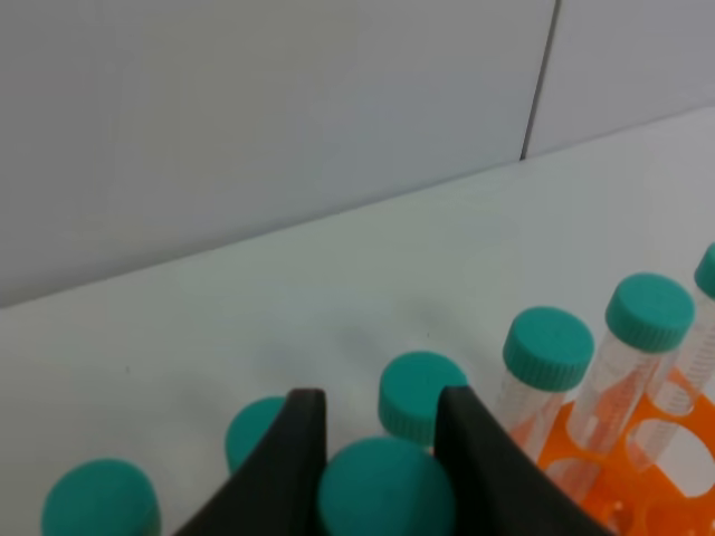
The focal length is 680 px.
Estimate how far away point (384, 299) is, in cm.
40.5
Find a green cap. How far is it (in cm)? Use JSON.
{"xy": [547, 352], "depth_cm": 17.9}
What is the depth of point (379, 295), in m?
0.41
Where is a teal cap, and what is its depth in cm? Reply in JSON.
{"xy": [383, 488], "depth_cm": 10.2}
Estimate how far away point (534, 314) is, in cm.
19.1
